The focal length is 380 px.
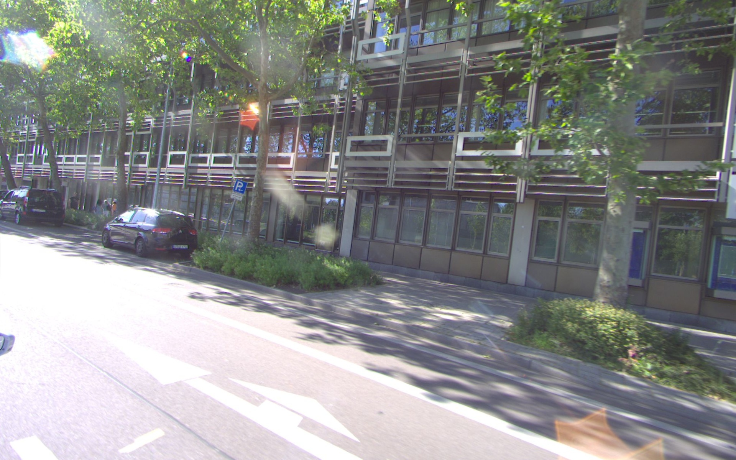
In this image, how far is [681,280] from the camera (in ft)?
36.4

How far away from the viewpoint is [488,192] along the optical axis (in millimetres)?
13808

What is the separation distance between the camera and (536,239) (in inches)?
526

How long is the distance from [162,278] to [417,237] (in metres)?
9.74

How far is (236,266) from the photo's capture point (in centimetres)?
1088

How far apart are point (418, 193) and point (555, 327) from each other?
9464mm

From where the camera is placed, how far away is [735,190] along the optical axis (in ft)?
32.3

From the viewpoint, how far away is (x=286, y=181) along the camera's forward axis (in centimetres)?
2271

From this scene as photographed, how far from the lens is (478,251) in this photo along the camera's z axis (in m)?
14.4

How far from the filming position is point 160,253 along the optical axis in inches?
550

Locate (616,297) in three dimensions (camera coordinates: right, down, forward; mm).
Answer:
(4622, 1036, 7094)

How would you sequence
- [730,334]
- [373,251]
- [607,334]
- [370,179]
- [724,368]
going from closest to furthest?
[607,334], [724,368], [730,334], [370,179], [373,251]

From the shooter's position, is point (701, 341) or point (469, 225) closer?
point (701, 341)

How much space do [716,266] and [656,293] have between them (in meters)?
1.60

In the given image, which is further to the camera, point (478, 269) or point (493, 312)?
point (478, 269)

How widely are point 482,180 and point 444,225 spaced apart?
2281 millimetres

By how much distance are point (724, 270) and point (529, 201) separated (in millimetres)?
5550

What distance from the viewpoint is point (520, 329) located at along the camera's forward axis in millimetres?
7478

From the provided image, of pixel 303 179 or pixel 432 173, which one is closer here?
pixel 432 173

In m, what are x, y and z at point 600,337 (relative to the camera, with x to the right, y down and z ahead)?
(3.92, 1.59, 6.42)

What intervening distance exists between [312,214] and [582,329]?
110ft

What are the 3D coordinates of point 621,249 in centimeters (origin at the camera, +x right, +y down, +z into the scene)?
(470, 17, 704)

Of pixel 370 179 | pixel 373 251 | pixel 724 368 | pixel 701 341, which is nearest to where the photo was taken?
pixel 724 368
